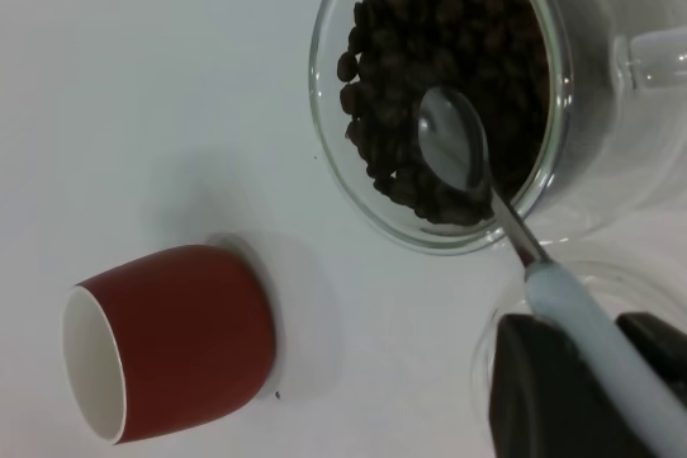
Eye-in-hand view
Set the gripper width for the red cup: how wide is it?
about 11.2 centimetres
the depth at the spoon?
about 19.5 centimetres
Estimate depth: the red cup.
about 36.5 centimetres
